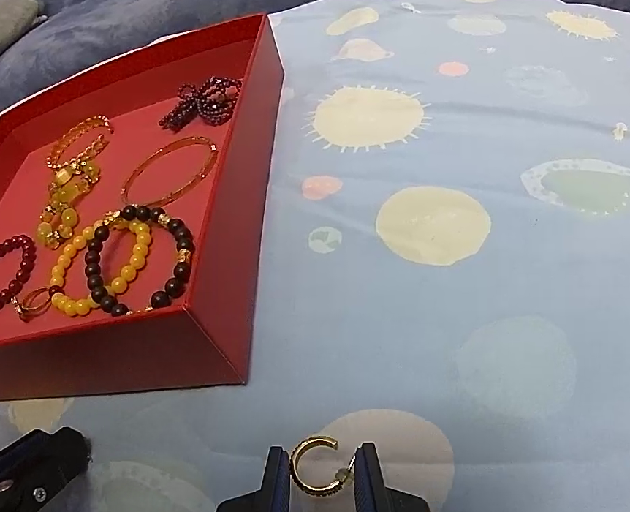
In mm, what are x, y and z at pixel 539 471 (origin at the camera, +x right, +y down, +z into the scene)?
(70, 64, 116)

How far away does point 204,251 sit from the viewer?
13.6cm

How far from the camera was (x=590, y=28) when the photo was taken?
0.299 meters

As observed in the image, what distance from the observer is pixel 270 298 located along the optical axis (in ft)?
0.591

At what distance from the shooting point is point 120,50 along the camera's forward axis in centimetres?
80.2

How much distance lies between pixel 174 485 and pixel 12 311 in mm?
157

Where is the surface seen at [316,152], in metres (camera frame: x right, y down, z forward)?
(0.000, -0.055, 0.235)

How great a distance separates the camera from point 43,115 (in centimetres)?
31.8

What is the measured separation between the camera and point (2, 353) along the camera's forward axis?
0.451 ft

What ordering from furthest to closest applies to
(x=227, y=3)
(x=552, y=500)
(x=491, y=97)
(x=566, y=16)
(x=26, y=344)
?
(x=227, y=3)
(x=566, y=16)
(x=491, y=97)
(x=26, y=344)
(x=552, y=500)

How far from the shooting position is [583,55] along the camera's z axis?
0.268 m

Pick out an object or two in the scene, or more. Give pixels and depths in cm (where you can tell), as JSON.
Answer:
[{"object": "open gold C-shaped ring", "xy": [311, 464]}, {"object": "red tray", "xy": [87, 364], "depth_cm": 14.4}]

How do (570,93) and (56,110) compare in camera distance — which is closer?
(570,93)

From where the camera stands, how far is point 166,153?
270 millimetres

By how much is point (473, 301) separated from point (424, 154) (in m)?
0.088

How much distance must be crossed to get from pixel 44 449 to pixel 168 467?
47 mm

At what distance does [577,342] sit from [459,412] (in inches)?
2.04

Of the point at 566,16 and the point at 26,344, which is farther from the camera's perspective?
the point at 566,16
